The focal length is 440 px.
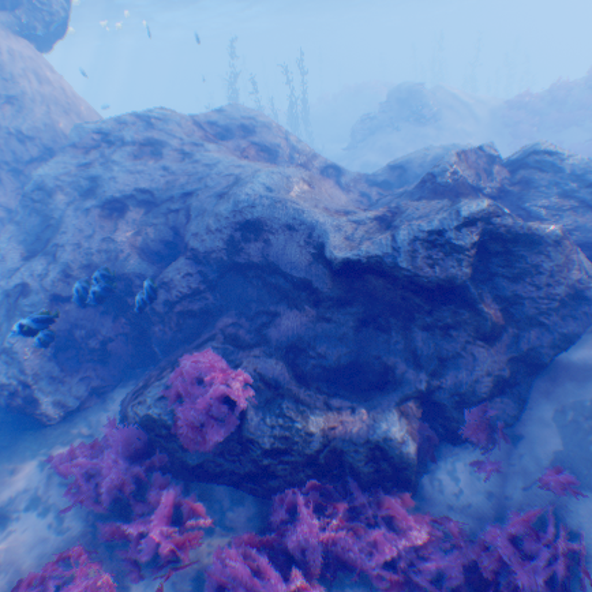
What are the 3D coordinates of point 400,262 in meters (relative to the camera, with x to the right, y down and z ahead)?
(1.57, -0.53, 6.55)

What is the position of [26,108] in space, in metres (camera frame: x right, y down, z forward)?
(-7.92, -5.54, 12.24)

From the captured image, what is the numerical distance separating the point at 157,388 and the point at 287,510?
2.61 m

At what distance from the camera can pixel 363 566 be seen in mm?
5735

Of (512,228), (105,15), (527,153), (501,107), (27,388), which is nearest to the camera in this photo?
(512,228)

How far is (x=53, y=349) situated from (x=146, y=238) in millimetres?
2795

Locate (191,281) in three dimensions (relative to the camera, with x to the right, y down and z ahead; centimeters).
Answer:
(-197, -30, 822)

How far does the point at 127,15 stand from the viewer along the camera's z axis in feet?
108

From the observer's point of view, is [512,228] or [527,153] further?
[527,153]

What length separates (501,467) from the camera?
21.5 feet

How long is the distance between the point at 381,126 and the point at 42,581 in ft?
83.3

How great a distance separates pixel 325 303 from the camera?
747 centimetres

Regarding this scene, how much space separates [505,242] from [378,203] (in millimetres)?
4180

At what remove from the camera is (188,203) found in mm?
9169

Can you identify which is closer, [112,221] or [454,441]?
[454,441]

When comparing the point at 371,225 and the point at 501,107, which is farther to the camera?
the point at 501,107

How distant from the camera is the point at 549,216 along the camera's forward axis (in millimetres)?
8418

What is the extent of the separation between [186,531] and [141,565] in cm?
69

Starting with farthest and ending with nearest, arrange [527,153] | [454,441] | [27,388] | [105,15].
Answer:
[105,15], [527,153], [27,388], [454,441]

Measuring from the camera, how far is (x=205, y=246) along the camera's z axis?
27.1 ft

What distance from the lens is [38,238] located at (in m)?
9.98

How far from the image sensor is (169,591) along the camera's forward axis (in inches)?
227

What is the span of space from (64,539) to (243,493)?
2429mm
